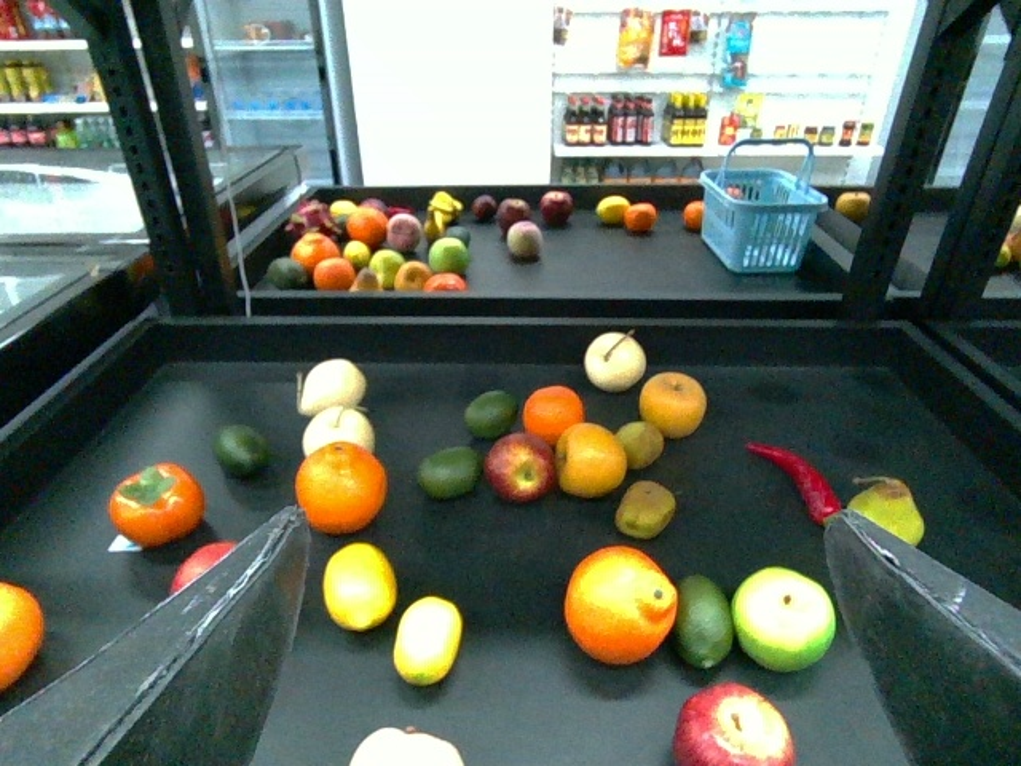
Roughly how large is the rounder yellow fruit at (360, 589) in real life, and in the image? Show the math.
Actual span ≈ 8.1 cm
Endpoints: (360, 543), (360, 632)
Span in pixels = 632 − 543 = 89 px
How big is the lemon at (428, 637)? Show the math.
Actual span ≈ 7.1 cm
Endpoints: (418, 685), (437, 598)
Span in pixels = √((437 − 418)² + (685 − 598)²) = 89 px
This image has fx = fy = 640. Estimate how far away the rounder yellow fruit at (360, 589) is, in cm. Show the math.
Depth = focal length × actual span / span in pixels = 640 × 8.1 / 89 = 58.2 cm
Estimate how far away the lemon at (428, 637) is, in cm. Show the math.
Depth = focal length × actual span / span in pixels = 640 × 7.1 / 89 = 51.1 cm
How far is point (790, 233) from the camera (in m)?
1.300
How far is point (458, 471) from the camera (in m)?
0.718
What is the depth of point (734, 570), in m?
0.632
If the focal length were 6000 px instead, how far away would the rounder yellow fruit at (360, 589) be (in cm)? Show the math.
Depth = focal length × actual span / span in pixels = 6000 × 8.1 / 89 = 546.1 cm
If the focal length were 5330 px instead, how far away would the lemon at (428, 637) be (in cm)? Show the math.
Depth = focal length × actual span / span in pixels = 5330 × 7.1 / 89 = 425.2 cm
